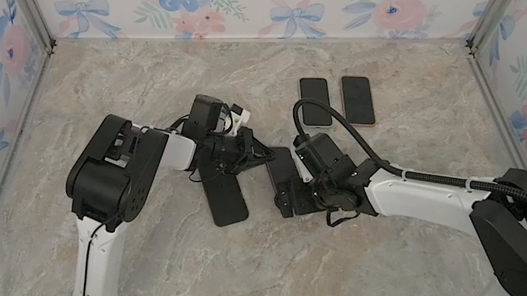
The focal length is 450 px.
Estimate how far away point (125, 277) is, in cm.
84.4
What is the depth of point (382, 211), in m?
0.65
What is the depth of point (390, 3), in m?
1.19
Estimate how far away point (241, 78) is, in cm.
115.5
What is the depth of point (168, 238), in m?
0.90
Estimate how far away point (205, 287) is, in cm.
83.8
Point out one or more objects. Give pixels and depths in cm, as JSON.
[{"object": "black phone", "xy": [358, 109], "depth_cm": 108.6}]
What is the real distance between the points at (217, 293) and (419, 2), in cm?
86.9
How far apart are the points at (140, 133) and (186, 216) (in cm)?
34.9
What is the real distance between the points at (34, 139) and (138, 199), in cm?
59.2
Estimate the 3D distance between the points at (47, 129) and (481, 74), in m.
1.13
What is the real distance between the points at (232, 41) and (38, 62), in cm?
54.3
